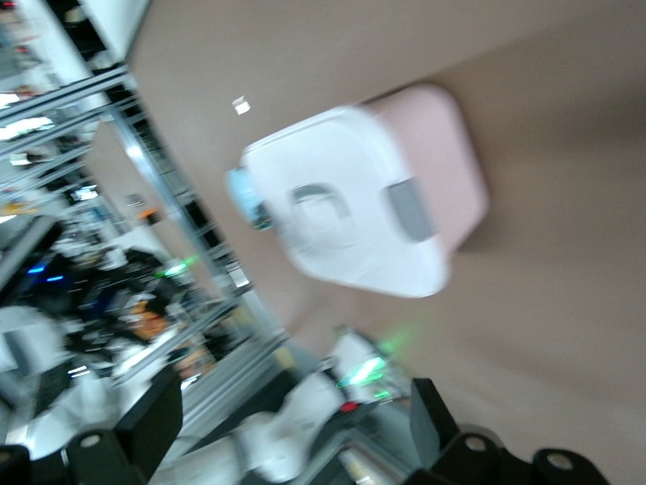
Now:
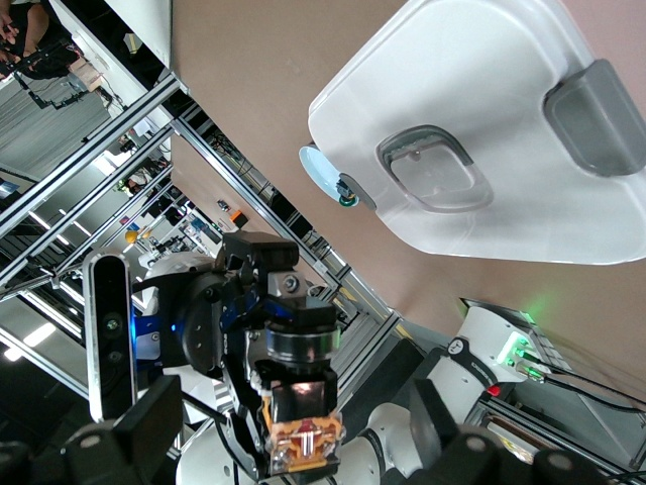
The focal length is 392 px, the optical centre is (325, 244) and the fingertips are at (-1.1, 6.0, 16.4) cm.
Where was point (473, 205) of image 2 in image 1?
[346, 244]
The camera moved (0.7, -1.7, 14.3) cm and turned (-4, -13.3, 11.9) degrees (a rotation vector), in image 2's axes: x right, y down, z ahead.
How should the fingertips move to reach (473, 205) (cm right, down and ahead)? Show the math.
Same point in image 1: (346, 244)
Lens distortion: small, but the shift is too small to rely on once the turn is undone
Depth by eye ≈ 34.8 cm
Right of the camera = (x − centre x) × depth / focal length = (473 − 325) × 34.8 / 392 = 13.1 cm
Down from the camera = (y − centre y) × depth / focal length = (205 − 244) × 34.8 / 392 = -3.5 cm
Offset = (right, down, depth) − fingertips = (13.1, -3.5, 34.8) − (-1.1, 6.0, 16.4) = (14.2, -9.5, 18.4) cm
Is that point where the fingertips would close? no
